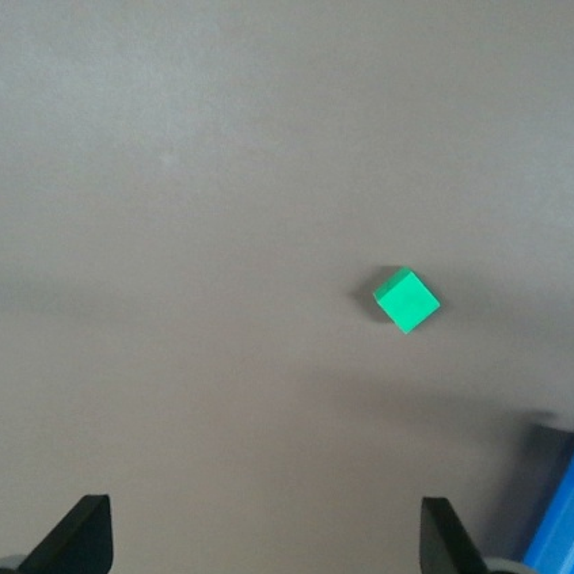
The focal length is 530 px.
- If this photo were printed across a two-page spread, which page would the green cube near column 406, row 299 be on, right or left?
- right
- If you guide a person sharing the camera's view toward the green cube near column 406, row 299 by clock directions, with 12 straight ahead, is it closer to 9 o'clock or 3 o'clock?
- 3 o'clock
